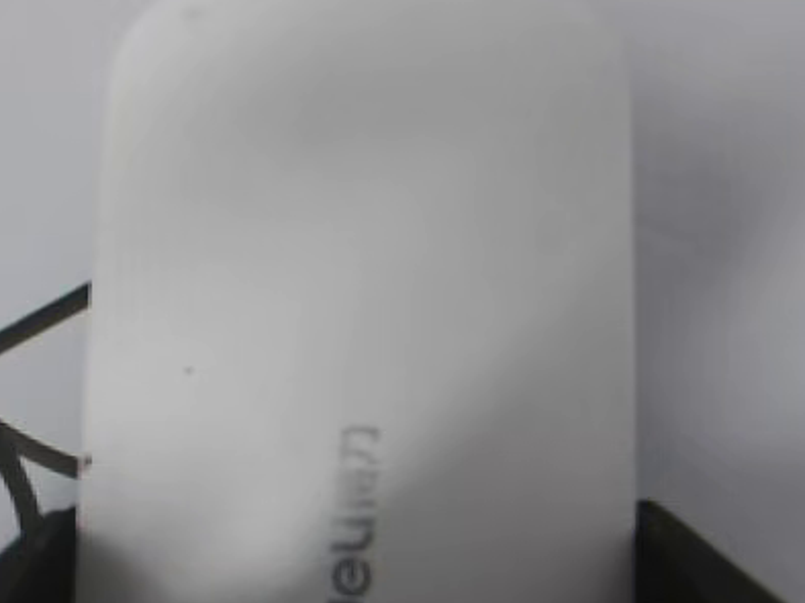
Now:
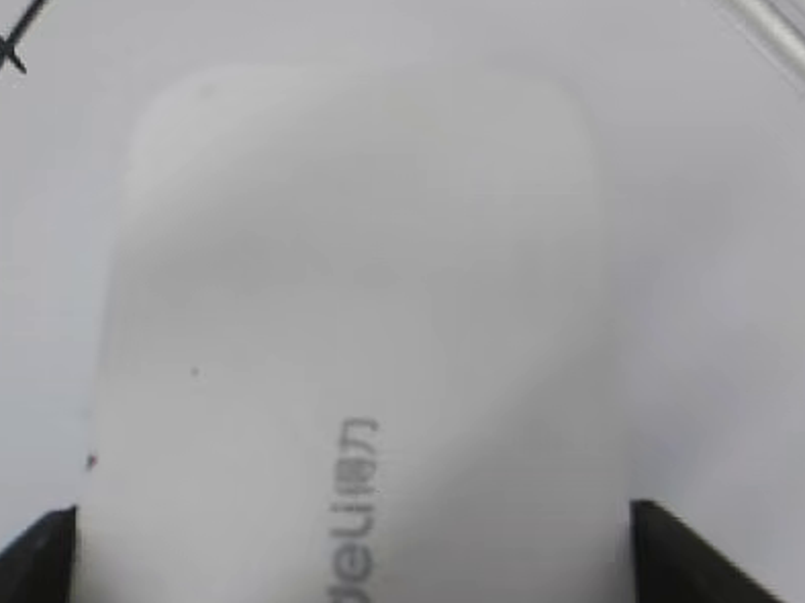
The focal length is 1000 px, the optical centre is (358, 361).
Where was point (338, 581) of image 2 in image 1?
moved
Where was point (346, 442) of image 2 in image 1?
moved
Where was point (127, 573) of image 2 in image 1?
moved
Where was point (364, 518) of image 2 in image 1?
moved
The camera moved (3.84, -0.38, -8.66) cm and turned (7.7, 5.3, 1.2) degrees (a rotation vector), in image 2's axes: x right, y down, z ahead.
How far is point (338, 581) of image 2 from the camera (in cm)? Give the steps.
Same point in image 1: it moved, so can't triangulate
Depth by eye ≈ 10.6 cm
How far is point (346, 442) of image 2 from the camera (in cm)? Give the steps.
Same point in image 1: it moved, so can't triangulate
Depth by eye ≈ 11.1 cm
